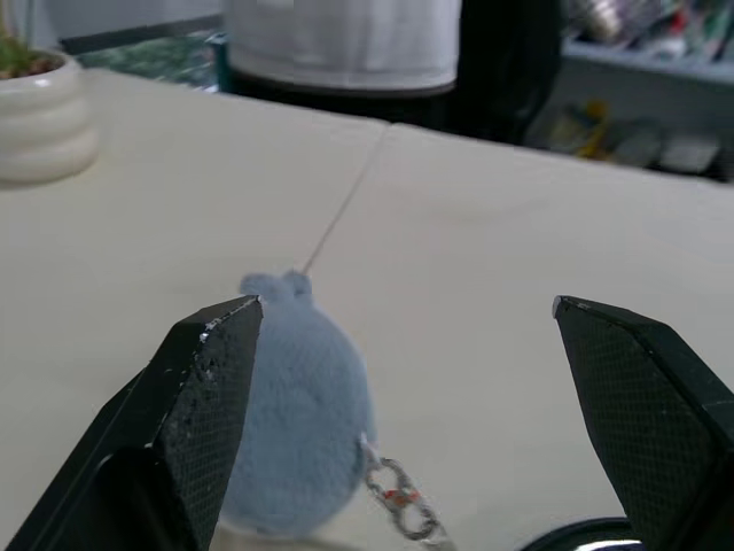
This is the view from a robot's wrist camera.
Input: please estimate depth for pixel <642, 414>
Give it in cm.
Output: 7.0 cm.
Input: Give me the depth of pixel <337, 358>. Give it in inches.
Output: 5.7 in.
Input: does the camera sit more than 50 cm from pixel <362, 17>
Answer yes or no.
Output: Yes.
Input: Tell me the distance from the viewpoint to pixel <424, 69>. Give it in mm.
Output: 705 mm.
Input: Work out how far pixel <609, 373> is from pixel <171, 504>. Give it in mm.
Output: 74 mm.
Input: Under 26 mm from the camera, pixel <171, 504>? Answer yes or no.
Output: No.
